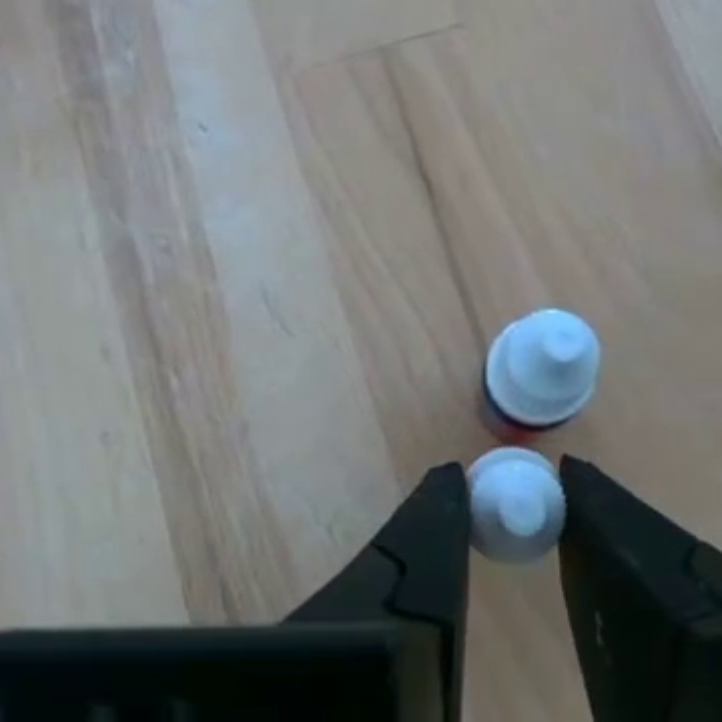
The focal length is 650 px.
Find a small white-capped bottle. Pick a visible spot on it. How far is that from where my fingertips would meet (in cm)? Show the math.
Where the fingertips would meet: pixel (504, 481), depth ≈ 11.0 cm
Small white-capped bottle: pixel (544, 353), depth ≈ 9.3 cm
Ahead = object depth - fingertip depth = 9.3 - 11.0 = -1.7 cm
Right of the fingertips ≈ 0.4 cm
Down from the fingertips ≈ -2.1 cm
Total distance = √(ahead² + right² + down²) = √((-1.7)² + 0.4² + (-2.1)²) = 2.7 cm
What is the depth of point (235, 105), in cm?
15.2
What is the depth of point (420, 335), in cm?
14.1
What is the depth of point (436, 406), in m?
0.14
